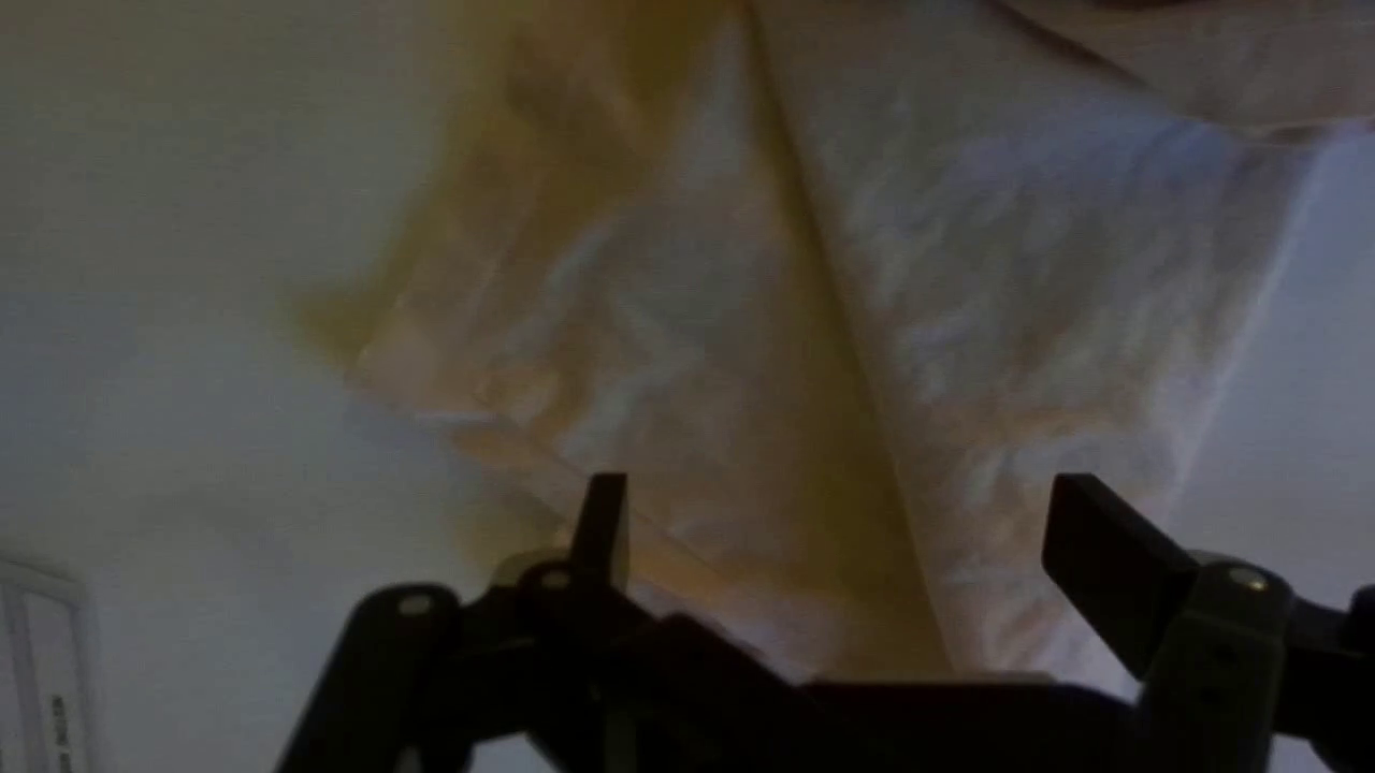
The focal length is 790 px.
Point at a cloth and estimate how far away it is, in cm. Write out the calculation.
Pixel: (698, 354)
Edges: (323, 341), (1239, 341)
Size in pixels = 1239 − 323 = 916 px
Actual size ≈ 24.1 cm
Distance = focal length × actual size ÷ size in pixels = 790 × 24.1 ÷ 916 = 20.8 cm
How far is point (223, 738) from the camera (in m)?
0.298
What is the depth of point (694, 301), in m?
0.206
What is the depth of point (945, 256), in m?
0.190
